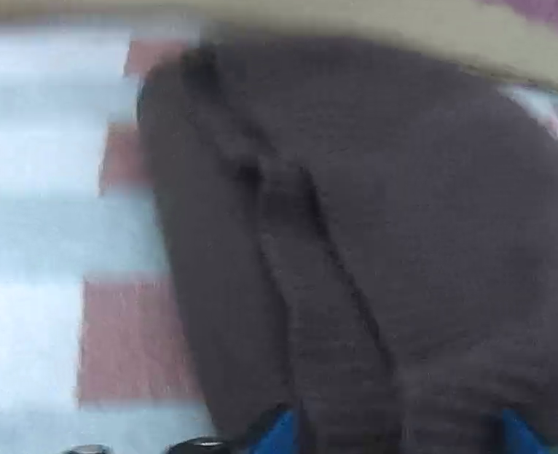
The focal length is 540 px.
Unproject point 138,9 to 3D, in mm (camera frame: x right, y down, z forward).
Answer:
(-140, -205, 476)

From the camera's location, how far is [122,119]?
0.34 metres

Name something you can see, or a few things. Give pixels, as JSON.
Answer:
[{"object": "dark brown knit garment", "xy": [401, 218]}]

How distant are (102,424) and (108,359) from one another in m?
0.03

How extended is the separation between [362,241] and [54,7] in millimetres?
422

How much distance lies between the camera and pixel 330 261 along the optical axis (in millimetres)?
197

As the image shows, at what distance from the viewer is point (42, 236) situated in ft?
0.83

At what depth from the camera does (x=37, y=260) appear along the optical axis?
242 mm

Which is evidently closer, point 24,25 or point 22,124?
point 22,124

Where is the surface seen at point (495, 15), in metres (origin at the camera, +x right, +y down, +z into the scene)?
(0.223, -0.237, 0.528)

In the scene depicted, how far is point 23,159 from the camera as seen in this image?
29.3 centimetres

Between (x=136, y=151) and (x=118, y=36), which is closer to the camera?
(x=136, y=151)

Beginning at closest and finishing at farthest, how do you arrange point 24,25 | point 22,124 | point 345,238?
point 345,238 → point 22,124 → point 24,25

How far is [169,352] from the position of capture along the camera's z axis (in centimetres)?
22.3

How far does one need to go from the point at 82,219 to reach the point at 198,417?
123mm

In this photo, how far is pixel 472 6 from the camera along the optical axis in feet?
1.71

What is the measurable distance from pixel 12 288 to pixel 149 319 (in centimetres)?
6.8

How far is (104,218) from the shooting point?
0.27 m
